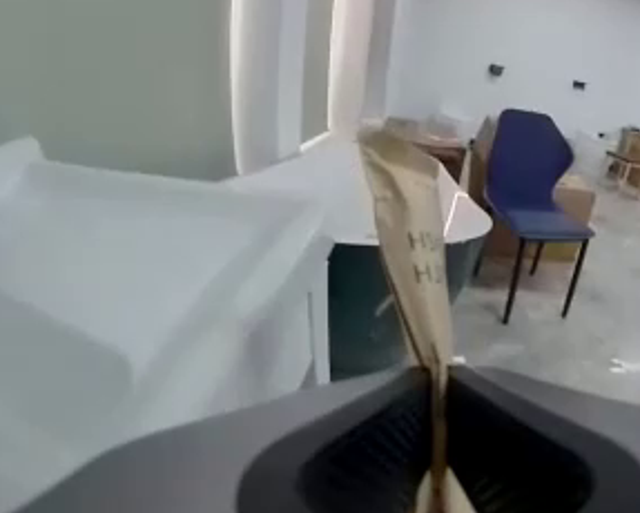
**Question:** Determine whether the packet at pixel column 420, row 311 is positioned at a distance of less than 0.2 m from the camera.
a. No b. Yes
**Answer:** b.

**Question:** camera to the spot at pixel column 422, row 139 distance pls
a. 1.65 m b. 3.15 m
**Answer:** a.

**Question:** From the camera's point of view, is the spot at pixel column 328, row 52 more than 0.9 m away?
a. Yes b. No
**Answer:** a.

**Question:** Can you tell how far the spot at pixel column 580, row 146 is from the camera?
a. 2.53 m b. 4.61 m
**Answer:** a.

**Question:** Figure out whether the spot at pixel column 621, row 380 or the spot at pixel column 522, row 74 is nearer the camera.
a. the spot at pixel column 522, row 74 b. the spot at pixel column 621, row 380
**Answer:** b.

